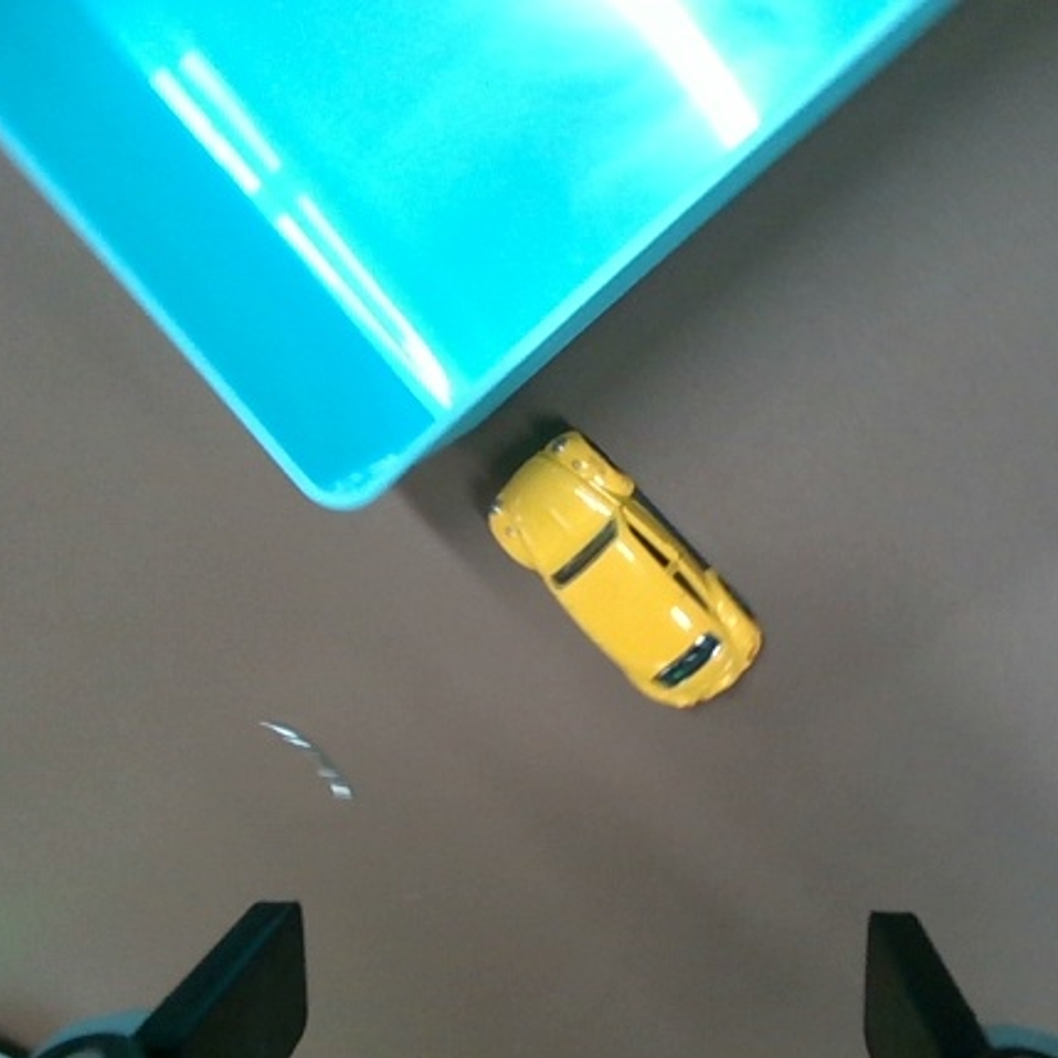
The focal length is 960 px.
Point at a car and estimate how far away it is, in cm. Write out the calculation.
Location: (570, 516)
Edges: (522, 466), (732, 684)
Apparent size = √((732 − 522)² + (684 − 466)²) = 303 px
Physical size ≈ 10.4 cm
Distance from the camera = focal length × physical size ÷ apparent size = 960 × 10.4 ÷ 303 = 33.0 cm
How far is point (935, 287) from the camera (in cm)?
31.7
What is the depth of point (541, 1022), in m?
0.401
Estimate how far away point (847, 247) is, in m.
0.316
